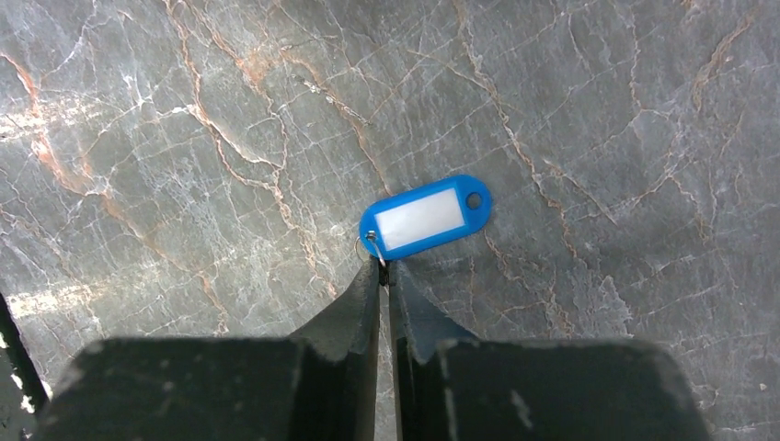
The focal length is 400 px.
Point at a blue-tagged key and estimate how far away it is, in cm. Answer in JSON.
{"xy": [423, 219], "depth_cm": 14.3}
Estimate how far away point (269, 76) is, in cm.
14.2
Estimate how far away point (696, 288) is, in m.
0.147
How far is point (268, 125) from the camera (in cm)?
14.6
